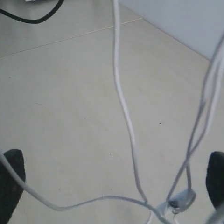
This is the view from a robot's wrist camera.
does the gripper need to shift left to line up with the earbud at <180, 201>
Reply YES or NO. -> NO
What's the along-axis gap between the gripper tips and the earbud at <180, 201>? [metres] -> Something like 0.169 metres.
